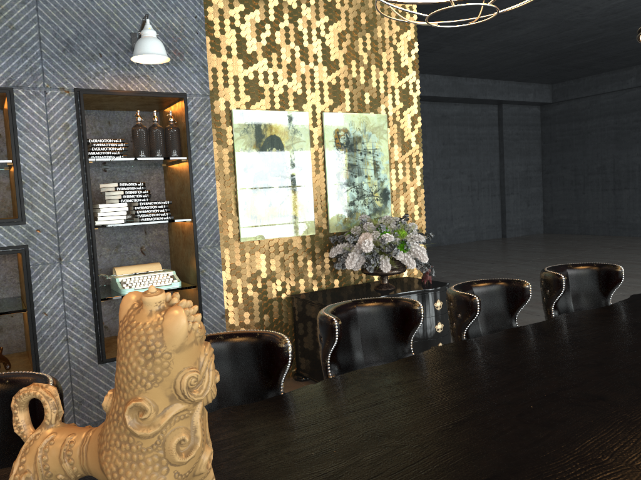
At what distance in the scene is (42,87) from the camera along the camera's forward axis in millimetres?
3537

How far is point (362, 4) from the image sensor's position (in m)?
5.11

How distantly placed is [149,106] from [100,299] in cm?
151

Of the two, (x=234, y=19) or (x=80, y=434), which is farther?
(x=234, y=19)

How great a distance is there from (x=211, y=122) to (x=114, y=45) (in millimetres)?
922

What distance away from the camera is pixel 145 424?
3.19 feet

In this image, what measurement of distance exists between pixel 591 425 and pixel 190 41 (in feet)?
11.8

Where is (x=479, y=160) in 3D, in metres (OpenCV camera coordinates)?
(4.44, -2.06, 15.53)

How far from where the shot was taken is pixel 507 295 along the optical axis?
2.84 meters

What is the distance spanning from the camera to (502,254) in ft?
40.5

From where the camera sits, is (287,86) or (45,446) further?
(287,86)

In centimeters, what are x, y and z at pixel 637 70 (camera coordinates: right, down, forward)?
(793, -409, 1388)

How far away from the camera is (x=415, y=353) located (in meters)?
4.71

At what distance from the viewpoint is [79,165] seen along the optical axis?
3667 mm

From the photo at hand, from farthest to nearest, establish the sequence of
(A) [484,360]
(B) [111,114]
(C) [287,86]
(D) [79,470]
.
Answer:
(C) [287,86] > (B) [111,114] > (A) [484,360] > (D) [79,470]

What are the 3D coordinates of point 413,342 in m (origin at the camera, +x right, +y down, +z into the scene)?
(0.79, 0.91, 4.70)

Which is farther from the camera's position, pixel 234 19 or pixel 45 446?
pixel 234 19

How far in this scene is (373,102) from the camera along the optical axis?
17.1 feet

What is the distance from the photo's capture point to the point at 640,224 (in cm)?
1432

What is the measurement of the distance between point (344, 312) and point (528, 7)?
8086mm

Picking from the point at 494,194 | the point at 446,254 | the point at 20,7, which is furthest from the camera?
the point at 494,194

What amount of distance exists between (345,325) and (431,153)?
12.7 metres

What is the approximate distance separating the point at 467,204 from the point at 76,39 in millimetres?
13029
